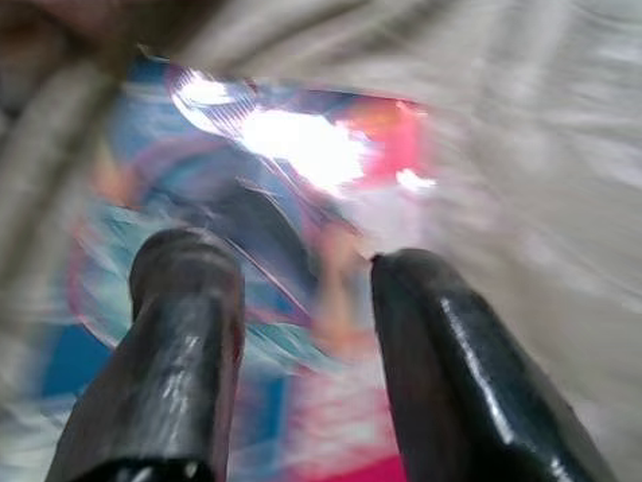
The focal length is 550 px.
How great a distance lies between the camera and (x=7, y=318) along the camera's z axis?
0.691 ft

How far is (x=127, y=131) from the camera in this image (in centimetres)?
26.6

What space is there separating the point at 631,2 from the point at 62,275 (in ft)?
1.303

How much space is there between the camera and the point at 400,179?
266mm

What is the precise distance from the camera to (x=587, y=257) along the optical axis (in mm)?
252

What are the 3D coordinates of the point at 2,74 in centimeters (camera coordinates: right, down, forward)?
(-15.3, -8.0, 25.1)

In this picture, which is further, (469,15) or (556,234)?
(469,15)

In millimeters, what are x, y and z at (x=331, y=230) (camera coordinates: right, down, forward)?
(4, -5, 245)

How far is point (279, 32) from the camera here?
13.01 inches

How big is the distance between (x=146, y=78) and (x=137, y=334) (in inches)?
9.93

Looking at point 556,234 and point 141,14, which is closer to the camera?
point 556,234

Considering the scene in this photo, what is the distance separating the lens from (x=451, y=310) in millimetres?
72

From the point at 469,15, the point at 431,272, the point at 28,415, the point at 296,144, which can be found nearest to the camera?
the point at 431,272

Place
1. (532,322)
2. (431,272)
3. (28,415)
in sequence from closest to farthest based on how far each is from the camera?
(431,272), (28,415), (532,322)

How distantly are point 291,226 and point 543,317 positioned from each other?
0.115 meters

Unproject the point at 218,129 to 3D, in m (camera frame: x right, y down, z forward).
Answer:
(-0.052, -0.056, 0.268)

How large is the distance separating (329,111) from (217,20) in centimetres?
10.7

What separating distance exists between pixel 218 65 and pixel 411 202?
14.0cm

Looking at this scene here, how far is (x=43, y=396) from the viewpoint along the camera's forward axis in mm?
189

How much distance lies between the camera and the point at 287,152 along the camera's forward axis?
26.5 cm

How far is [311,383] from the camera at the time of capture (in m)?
0.205

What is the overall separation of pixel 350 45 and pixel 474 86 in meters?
0.079

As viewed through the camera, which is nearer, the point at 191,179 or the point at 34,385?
the point at 34,385
